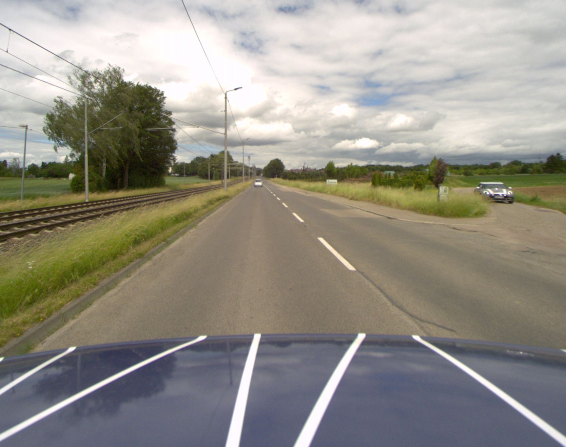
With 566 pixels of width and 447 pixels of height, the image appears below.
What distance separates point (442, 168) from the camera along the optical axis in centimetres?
3909

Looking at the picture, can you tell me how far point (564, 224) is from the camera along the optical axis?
473 inches

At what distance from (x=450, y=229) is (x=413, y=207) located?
4.18m

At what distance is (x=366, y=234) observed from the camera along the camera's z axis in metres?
9.53

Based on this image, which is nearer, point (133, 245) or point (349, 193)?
point (133, 245)

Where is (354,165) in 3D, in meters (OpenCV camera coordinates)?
(18.01, -15.14, 80.02)

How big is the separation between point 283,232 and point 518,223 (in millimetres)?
8986

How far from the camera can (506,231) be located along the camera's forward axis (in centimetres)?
1067

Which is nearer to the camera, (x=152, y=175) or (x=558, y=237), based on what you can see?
(x=558, y=237)

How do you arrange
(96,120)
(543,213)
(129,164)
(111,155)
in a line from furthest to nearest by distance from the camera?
(129,164)
(96,120)
(111,155)
(543,213)

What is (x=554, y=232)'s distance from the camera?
10.3m

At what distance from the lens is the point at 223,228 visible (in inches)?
417

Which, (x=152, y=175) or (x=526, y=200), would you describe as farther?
(x=152, y=175)

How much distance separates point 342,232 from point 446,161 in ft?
115

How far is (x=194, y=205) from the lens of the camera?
11851 millimetres

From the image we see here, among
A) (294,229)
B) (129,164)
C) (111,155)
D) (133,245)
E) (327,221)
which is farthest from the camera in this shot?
(129,164)

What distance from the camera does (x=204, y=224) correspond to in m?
11.7

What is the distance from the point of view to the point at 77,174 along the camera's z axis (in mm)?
33069

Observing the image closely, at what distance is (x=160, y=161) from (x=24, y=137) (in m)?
29.9

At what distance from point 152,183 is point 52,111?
72.4ft

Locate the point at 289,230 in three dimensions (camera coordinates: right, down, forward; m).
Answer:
(0.13, 0.20, 9.82)

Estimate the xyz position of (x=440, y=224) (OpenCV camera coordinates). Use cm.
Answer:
(570, -2, 1197)

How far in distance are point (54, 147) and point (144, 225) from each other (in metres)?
40.4
